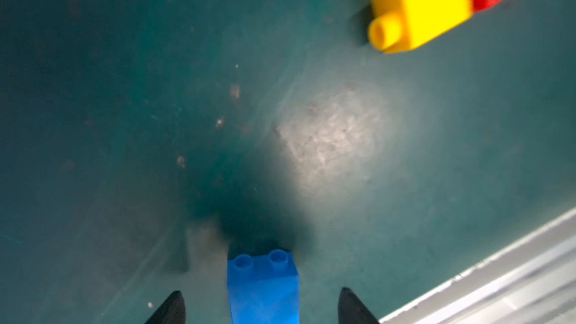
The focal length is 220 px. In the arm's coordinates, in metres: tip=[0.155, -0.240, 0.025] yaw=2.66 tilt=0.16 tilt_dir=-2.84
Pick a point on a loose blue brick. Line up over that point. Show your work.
Loose blue brick: at (264, 310)
Going straight down, the gripper lands at: (258, 289)
Offset right in the picture ≈ 0.002 m
Offset up in the picture ≈ -0.011 m
Picture right, in the arm's axes = (cos(yaw), sin(yaw)) = (cos(2.66), sin(2.66)) = (-0.886, 0.463)
Picture up, in the arm's axes = (-sin(yaw), cos(yaw)) = (-0.463, -0.886)
Move = offset right * picture right + offset up * picture up = 0.002 * (-0.886, 0.463) + (-0.011) * (-0.463, -0.886) = (0.003, 0.011) m
Goal = tip + move = (0.155, -0.240) + (0.003, 0.011) = (0.158, -0.229) m
Distance to move = sqrt(0.003^2 + 0.011^2) = 0.011 m
Lined up before the move (within 0.02 m)? 0.011 < 0.02, so yes
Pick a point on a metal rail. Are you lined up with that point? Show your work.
Metal rail: at (499, 279)
Going straight down, the gripper lands at: (258, 289)
Offset right in the picture ≈ 0.156 m
Offset up in the picture ≈ -0.033 m (measured in the arm's xy plane; from this camera angle, the point appears above the landing spot)
Picture right, in the arm's axes = (cos(yaw), sin(yaw)) = (cos(2.66), sin(2.66)) = (-0.886, 0.463)
Picture up, in the arm's axes = (-sin(yaw), cos(yaw)) = (-0.463, -0.886)
Move = offset right * picture right + offset up * picture up = 0.156 * (-0.886, 0.463) + (-0.033) * (-0.463, -0.886) = (-0.123, 0.101) m
Goal = tip + move = (0.155, -0.240) + (-0.123, 0.101) = (0.032, -0.139) m
Distance to move = sqrt((-0.123)^2 + 0.101^2) = 0.159 m
Lined up (within 0.02 m)? 0.159 >= 0.02, so no
